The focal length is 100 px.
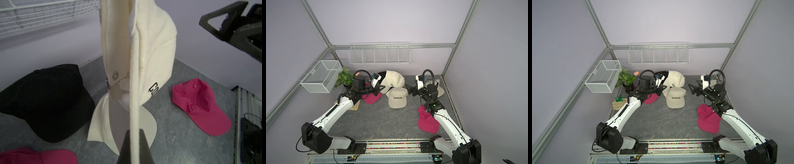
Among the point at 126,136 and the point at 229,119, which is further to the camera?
the point at 229,119

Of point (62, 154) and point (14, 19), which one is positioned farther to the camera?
point (62, 154)

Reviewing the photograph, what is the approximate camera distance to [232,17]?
0.169 m

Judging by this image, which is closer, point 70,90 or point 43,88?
point 43,88

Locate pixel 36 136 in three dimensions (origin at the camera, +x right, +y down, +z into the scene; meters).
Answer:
(-0.297, 0.158, 0.319)

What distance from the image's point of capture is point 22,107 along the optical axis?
273mm

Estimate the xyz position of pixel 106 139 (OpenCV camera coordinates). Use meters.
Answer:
(-0.078, 0.176, 0.329)

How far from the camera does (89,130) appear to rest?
311mm

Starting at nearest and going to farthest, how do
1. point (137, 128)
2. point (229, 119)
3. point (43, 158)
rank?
point (137, 128)
point (43, 158)
point (229, 119)

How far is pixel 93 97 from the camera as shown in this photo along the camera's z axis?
0.422 metres

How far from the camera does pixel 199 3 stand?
1.611 ft

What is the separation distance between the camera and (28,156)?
0.884 ft

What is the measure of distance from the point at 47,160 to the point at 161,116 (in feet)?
1.275

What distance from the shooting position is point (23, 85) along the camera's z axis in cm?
26.9

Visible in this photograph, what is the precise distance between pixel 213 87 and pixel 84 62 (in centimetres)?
72.6

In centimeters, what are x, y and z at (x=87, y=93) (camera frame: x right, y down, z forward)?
(-17.4, 4.2, 40.0)

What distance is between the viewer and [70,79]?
0.336 m

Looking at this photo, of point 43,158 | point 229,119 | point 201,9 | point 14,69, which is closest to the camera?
point 43,158

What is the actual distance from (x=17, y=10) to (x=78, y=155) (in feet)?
1.148

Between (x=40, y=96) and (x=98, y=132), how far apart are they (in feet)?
0.619

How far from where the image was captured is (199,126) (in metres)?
0.403

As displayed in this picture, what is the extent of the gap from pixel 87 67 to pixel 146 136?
1.337 feet

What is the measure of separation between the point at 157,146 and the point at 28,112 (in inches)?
16.00
